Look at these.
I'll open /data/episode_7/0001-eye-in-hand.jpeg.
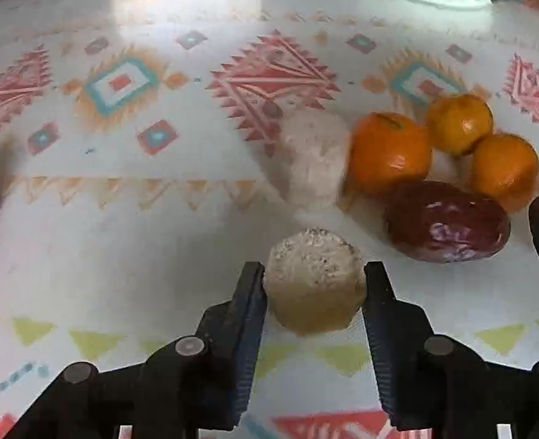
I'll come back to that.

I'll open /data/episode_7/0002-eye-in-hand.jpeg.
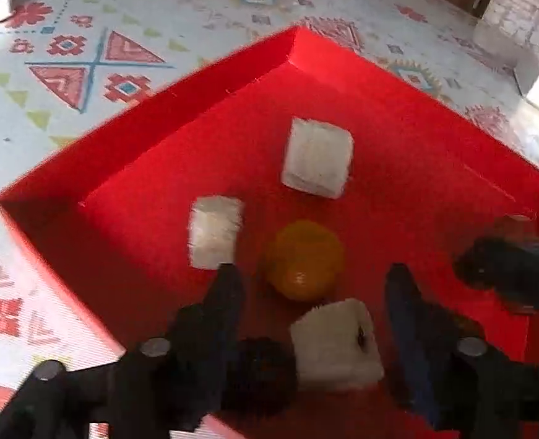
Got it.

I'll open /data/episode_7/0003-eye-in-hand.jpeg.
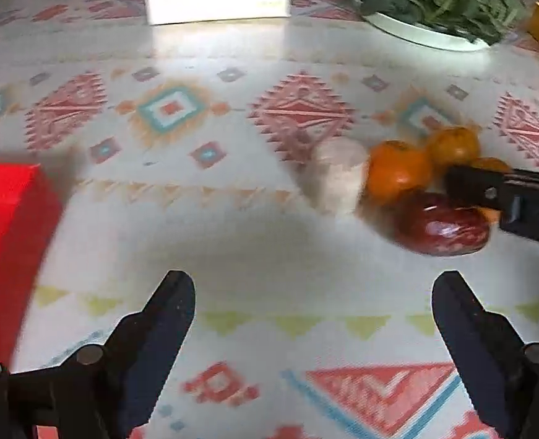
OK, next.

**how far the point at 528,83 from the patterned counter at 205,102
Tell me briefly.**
Around 30.0 centimeters.

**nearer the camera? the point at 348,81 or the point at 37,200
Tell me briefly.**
Closer: the point at 37,200

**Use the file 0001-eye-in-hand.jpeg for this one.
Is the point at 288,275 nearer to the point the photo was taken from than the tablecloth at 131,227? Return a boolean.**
True

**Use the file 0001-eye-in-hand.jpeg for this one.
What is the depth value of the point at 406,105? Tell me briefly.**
Somewhere near 19.0 centimeters.

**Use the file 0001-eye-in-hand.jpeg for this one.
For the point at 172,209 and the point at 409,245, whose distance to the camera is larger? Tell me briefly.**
The point at 172,209.

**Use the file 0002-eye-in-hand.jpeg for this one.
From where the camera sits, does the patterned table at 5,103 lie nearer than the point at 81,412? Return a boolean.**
False

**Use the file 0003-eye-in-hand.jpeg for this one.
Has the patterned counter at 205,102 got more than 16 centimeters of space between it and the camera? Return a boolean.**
True

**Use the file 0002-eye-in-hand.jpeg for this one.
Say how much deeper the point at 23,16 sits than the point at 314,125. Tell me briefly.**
It's 6.8 centimeters farther away.

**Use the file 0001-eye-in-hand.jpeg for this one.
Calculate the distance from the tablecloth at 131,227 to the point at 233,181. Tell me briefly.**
~4.8 centimeters

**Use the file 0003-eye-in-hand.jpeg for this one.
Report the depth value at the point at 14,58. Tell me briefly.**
Roughly 31.1 centimeters.

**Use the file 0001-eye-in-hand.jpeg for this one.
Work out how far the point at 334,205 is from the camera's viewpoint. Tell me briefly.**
Around 15.7 centimeters.

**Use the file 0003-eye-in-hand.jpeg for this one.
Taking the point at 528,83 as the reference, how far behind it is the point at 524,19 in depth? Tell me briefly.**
It's 11.7 centimeters deeper.

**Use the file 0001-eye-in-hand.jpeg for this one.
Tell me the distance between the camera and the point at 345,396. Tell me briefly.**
11.6 centimeters.

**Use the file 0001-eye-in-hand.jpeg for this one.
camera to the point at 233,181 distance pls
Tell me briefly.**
Depth: 16.3 centimeters.

